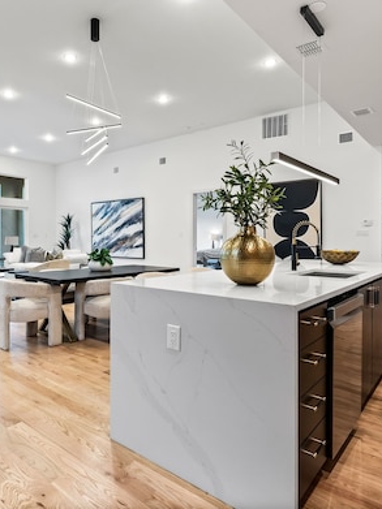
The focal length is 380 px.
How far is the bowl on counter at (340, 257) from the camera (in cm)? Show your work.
Endpoints: (321, 255), (357, 256)
Actual span ~ 31.6 cm
Span in the image = sqrt((357 - 321)**2 + (256 - 255)**2) = 36 px
Distance = focal length * actual span / span in the image = 380 * 31.6 / 36 = 333.6 cm
